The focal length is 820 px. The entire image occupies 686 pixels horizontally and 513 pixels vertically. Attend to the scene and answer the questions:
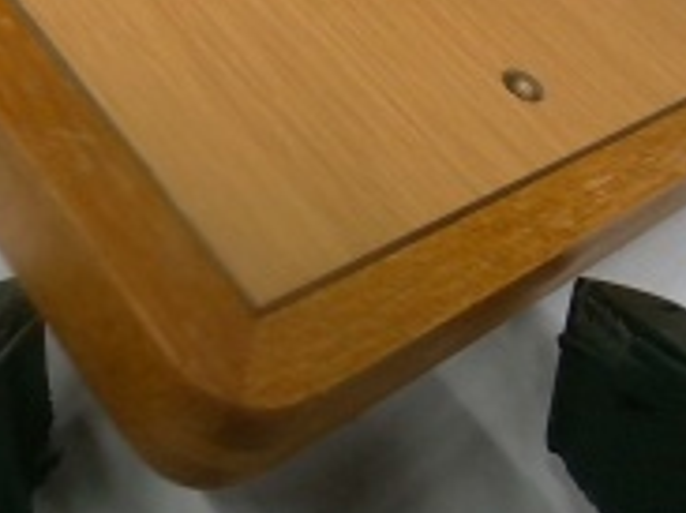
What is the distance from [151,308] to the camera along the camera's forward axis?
0.251ft

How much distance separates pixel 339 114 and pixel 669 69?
0.055 meters

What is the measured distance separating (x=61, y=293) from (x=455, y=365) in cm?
6.4

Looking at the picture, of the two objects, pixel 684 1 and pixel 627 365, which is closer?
pixel 627 365

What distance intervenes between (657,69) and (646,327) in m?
0.059

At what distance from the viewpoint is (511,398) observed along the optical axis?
120mm

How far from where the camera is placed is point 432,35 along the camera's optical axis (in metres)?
0.120

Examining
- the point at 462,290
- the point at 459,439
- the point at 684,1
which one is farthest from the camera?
the point at 684,1

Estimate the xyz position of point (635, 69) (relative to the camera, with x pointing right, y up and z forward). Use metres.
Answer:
(0.042, 0.027, 0.127)

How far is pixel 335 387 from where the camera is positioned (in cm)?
8.1

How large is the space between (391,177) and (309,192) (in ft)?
0.038

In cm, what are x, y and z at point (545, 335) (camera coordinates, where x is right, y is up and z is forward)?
(2.9, -1.2, 12.7)

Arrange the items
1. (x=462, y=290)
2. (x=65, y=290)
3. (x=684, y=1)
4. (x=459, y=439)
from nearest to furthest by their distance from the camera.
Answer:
(x=65, y=290), (x=462, y=290), (x=459, y=439), (x=684, y=1)

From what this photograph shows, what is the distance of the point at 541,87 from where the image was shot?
11.9cm

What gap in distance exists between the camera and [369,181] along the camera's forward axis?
0.099 meters

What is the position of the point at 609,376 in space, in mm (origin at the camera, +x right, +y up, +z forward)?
(26, -12, 85)

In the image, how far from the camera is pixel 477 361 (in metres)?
0.121

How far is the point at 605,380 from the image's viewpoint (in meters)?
0.085

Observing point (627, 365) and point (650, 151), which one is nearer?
point (627, 365)

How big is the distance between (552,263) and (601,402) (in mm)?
16

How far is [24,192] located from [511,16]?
82 millimetres

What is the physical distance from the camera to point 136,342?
0.251 ft

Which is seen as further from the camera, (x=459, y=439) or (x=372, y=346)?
(x=459, y=439)
